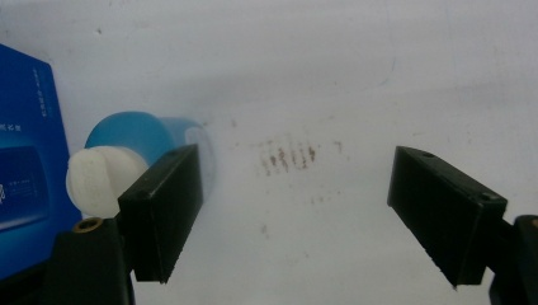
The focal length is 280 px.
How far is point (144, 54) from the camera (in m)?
0.299
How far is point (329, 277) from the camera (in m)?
0.327
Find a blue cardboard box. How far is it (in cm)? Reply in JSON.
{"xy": [39, 212], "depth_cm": 24.4}
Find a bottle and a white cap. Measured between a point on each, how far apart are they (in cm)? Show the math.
Bottle: at (131, 137), depth ≈ 14.1 cm
White cap: at (107, 168), depth ≈ 11.3 cm
Gap in the image plane ≈ 1.5 cm
Depth gap = 14.1 - 11.3 = 2.8 cm
Straight-line distance = sqrt(gap in the image plane^2 + depth gap^2) = sqrt(1.5^2 + 2.8^2) = 3.2 cm
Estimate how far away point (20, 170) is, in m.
0.231
